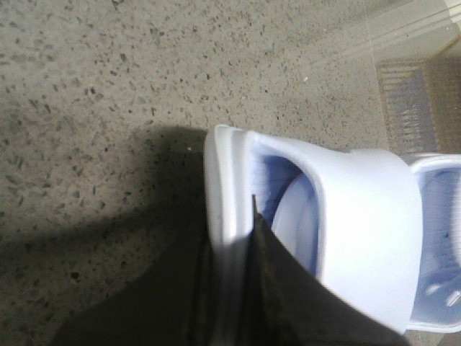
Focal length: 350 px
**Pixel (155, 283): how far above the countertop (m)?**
0.052

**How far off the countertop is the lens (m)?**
0.115

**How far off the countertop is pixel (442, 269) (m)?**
0.049

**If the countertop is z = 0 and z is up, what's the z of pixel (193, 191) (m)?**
0.000

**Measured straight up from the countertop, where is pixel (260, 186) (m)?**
0.022

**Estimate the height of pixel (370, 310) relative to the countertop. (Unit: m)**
0.048

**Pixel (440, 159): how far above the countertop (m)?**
0.065

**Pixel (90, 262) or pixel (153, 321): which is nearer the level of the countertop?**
pixel (90, 262)

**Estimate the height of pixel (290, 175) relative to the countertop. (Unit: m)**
0.029

